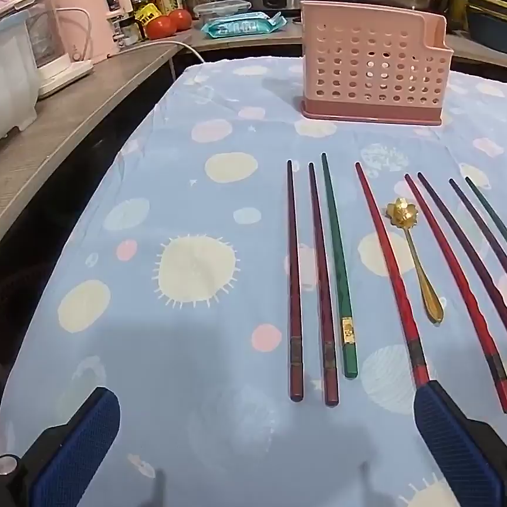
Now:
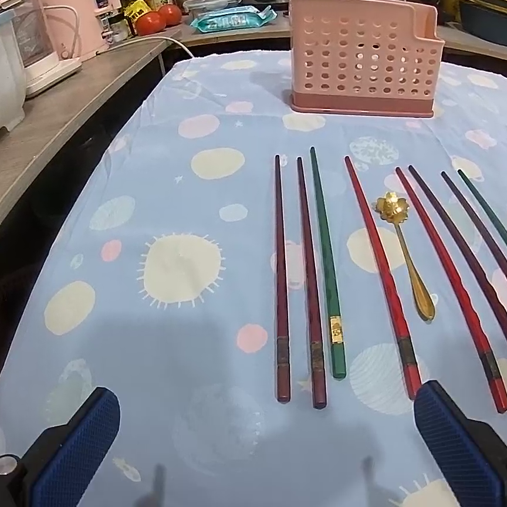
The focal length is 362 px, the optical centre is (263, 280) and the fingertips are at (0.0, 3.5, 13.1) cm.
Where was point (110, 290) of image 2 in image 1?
[125, 289]
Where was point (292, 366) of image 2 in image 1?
[305, 365]
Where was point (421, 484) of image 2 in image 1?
[429, 482]
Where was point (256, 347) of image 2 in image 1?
[271, 346]
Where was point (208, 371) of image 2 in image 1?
[222, 369]
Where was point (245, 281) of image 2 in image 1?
[259, 282]
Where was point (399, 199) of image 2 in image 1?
[408, 205]
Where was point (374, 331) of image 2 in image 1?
[385, 333]
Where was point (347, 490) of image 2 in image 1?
[349, 490]
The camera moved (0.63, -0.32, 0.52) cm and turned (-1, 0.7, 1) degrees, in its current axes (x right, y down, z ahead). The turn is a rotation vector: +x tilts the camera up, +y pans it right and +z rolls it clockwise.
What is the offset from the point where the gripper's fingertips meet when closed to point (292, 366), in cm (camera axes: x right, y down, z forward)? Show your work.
Match in image 1: (305, 365)
Lens distortion: small
Without the rotation = (305, 365) rotated by (1, -0.7, -1) degrees = (302, 358)
Disparity in x = 302 − 292 = 10 px
Pixels from centre = 302 − 263 = 39 px
Depth = (focal length × move right − pixels from centre × move ahead) ÷ disparity = (362 × 0.63 − 39 × 0.52) ÷ 10 = (228.06 − 20.28) ÷ 10 = 207.78 ÷ 10 = 20.8 cm
Right of the camera ≈ 1.7 cm
Down from the camera ≈ 5.1 cm
From the fingertips = (right, down, depth) − fingertips = (1.7, 5.1, 20.8) − (0.0, 3.5, 13.1) = (1.7, 1.6, 7.7) cm
Is that point where the fingertips would close? no
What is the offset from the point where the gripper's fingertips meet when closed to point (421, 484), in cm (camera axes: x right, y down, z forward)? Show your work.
Match in image 1: (429, 482)
Lens distortion: noticeable, but triangulation still works here
Without the rotation = (429, 482) rotated by (1, -0.7, -1) degrees = (426, 470)
Disparity in y = 470 − 484 = -14 px
Pixels from centre = 470 − 280 = 190 px
Depth = (focal length × move down − pixels from centre × move ahead) ÷ disparity = (362 × (-0.32) − 190 × 0.52) ÷ (-14) = (-115.84 − 98.8) ÷ (-14) = -214.64 ÷ (-14) = 15.3 cm
Right of the camera ≈ 8.1 cm
Down from the camera ≈ 10.6 cm
From the fingertips = (right, down, depth) − fingertips = (8.1, 10.6, 15.3) − (0.0, 3.5, 13.1) = (8.1, 7.1, 2.2) cm
Is that point where the fingertips would close? no
